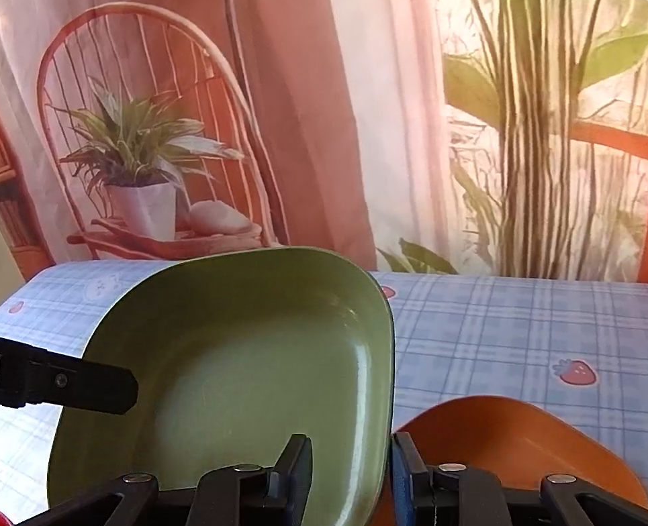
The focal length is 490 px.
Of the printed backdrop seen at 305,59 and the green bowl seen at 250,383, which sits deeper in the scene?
The printed backdrop

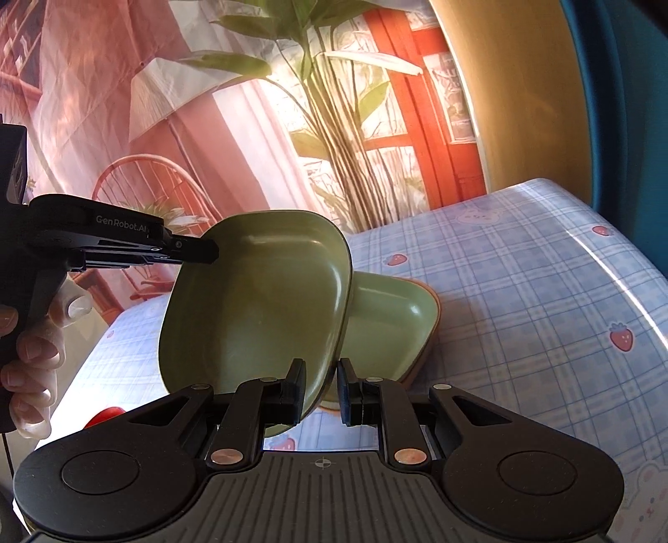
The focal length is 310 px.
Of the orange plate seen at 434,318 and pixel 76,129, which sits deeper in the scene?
Pixel 76,129

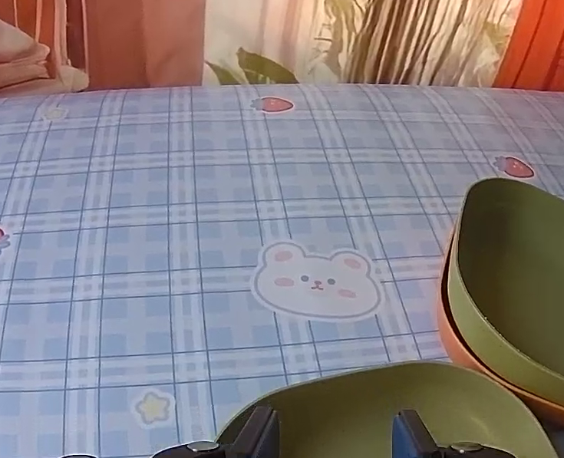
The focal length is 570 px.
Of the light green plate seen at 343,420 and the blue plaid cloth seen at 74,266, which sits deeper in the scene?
The blue plaid cloth

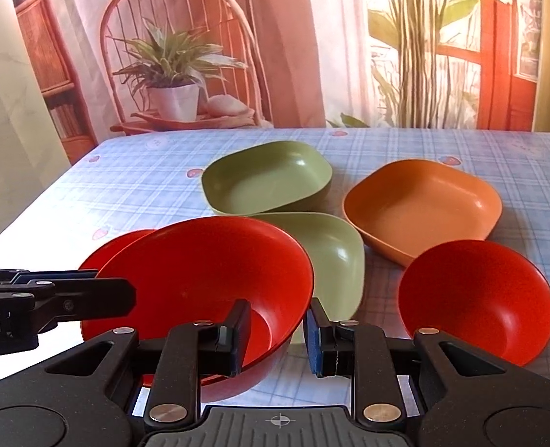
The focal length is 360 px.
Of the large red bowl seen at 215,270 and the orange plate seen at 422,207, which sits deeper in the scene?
The orange plate

